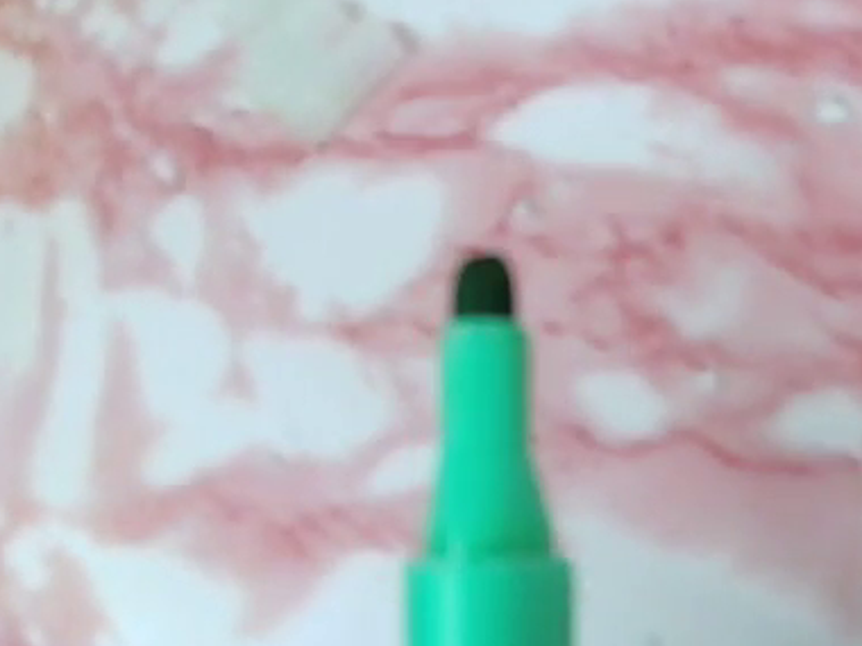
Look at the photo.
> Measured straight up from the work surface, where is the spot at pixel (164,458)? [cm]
Roughly 0.0 cm
